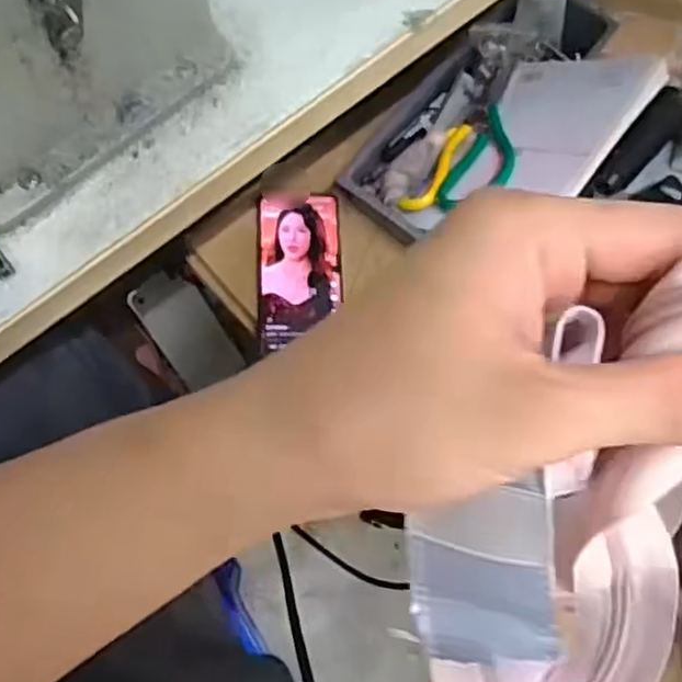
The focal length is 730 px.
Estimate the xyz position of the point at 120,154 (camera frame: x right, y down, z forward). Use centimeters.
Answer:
(-13.4, -11.3, 41.8)

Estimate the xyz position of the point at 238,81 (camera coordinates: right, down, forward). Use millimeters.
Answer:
(-65, -163, 439)

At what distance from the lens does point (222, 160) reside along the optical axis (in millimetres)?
427

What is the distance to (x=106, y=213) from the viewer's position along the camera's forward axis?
41.2 cm

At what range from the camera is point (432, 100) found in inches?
26.82

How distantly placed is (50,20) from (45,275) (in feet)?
0.475

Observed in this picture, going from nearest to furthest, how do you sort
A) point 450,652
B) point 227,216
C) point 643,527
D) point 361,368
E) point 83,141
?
point 361,368 < point 450,652 < point 643,527 < point 83,141 < point 227,216

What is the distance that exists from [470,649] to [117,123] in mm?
332

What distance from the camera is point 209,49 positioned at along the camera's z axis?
0.431 meters

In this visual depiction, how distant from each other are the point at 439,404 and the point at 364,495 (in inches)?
1.25

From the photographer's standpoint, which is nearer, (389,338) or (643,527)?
(389,338)

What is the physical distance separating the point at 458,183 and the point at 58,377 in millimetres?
378

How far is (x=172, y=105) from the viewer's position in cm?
42.4

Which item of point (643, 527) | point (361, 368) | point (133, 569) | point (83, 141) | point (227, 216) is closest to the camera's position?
point (361, 368)

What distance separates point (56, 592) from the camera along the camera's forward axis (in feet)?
0.687

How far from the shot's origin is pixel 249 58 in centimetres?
44.3

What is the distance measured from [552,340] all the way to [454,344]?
0.032 meters

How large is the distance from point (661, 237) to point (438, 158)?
0.496 m

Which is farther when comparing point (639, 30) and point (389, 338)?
point (639, 30)

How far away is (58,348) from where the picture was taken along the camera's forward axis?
569 mm

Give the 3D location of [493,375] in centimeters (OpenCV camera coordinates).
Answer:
(3.3, 0.7, 17.1)

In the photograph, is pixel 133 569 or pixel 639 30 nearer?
pixel 133 569

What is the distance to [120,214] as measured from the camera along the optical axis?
0.409m
